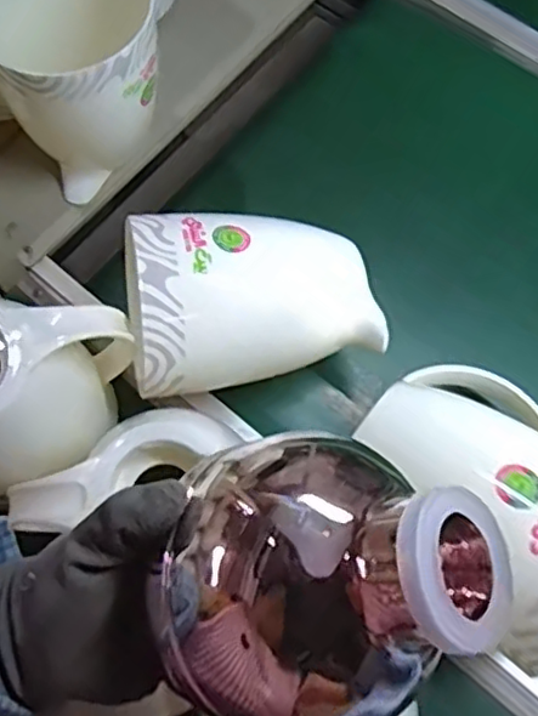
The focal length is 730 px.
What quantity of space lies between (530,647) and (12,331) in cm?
39.8

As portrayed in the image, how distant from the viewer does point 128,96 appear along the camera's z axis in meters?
0.579

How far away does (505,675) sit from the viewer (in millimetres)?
612

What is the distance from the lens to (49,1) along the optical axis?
1.913ft

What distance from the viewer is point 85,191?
69.6 cm

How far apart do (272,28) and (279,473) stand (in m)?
0.614

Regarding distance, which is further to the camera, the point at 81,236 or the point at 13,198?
the point at 81,236

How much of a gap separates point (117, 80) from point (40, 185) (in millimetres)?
195

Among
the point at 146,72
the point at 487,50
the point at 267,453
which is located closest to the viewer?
the point at 267,453

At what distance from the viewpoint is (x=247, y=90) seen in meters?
0.906

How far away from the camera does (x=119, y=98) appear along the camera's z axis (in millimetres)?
576

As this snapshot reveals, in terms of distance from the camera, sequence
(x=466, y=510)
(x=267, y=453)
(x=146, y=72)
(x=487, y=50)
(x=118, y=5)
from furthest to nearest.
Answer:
(x=487, y=50), (x=118, y=5), (x=146, y=72), (x=267, y=453), (x=466, y=510)

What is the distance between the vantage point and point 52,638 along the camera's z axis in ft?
1.120

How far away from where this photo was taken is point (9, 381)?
18.59 inches

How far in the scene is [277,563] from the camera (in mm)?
319

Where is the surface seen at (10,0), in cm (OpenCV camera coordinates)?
(-21.4, -29.5, 56.2)

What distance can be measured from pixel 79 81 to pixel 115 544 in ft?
1.209

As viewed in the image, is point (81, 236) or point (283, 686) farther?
point (81, 236)

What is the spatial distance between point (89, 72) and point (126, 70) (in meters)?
0.035

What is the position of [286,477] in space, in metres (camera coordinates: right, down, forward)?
(0.007, 0.051, 0.330)

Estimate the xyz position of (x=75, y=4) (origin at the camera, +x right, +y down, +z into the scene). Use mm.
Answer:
(-172, -315, 610)

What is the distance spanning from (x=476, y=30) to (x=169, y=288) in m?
0.520

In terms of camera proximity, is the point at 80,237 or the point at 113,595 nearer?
the point at 113,595
